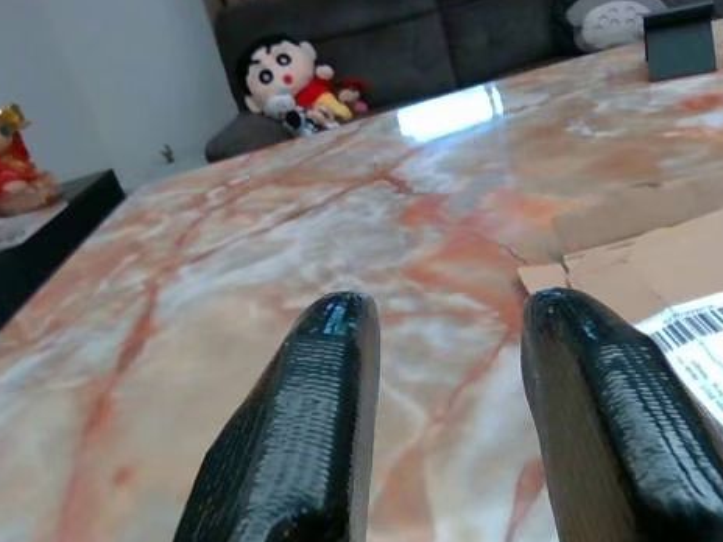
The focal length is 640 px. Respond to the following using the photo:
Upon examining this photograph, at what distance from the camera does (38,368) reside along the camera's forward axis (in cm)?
46.6

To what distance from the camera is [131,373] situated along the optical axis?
16.44 inches

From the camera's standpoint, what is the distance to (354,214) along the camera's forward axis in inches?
21.95

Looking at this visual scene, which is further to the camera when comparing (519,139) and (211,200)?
(211,200)

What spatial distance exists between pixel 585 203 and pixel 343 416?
41.4cm

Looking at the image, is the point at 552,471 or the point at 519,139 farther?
the point at 519,139

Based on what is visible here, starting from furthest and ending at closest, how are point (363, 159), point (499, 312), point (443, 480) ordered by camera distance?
1. point (363, 159)
2. point (499, 312)
3. point (443, 480)

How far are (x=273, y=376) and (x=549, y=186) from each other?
45.2cm

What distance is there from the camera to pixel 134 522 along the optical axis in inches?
11.38

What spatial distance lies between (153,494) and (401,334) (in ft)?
0.491

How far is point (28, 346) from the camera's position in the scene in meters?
0.509

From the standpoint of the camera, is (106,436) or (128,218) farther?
(128,218)

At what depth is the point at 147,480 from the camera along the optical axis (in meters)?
0.312

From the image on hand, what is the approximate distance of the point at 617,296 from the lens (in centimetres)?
31.0

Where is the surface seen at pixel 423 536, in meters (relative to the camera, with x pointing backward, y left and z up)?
(-0.232, -0.023, -0.098)

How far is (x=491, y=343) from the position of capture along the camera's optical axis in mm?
325

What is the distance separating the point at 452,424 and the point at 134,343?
26.8 centimetres

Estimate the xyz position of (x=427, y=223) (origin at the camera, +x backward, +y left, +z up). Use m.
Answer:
(-0.491, -0.052, 0.038)

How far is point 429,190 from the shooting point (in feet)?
1.823

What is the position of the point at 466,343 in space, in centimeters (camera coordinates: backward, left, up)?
(-33.2, -5.6, -3.8)

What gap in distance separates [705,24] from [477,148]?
11.85 inches

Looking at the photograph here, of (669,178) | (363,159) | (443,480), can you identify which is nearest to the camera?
(443,480)

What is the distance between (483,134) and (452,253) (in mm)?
283
